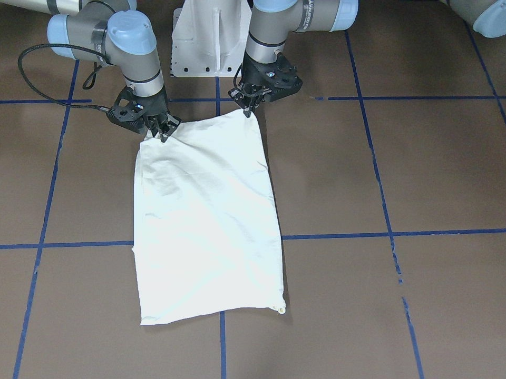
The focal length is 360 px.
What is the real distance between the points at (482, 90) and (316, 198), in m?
0.63
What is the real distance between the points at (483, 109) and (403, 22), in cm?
36.9
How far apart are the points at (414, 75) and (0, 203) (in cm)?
114.9
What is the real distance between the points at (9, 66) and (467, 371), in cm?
134.5
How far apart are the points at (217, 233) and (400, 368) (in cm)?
46.3
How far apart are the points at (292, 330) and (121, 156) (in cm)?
58.0
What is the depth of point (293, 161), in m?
0.92
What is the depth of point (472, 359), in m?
0.75
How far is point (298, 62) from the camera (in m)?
1.06
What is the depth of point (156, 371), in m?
0.72
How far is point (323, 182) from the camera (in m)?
0.91
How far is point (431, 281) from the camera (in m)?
0.81
